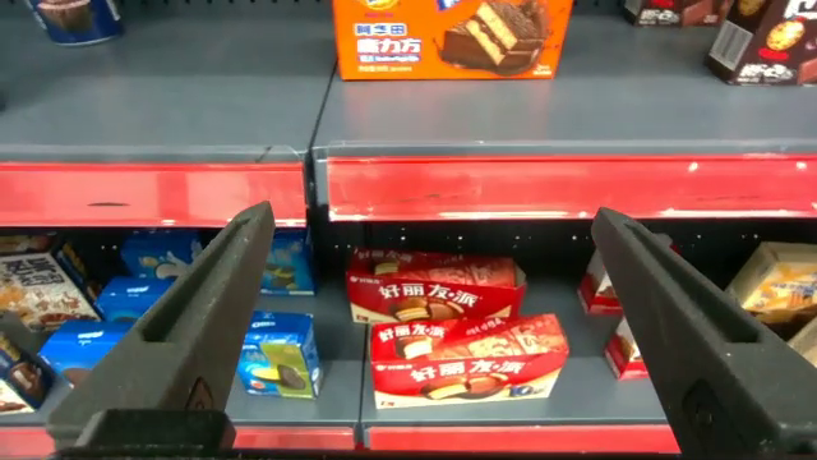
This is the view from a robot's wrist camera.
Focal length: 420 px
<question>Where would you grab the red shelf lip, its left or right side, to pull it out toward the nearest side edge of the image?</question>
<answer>left</answer>
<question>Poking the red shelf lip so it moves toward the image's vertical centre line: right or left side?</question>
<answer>left</answer>
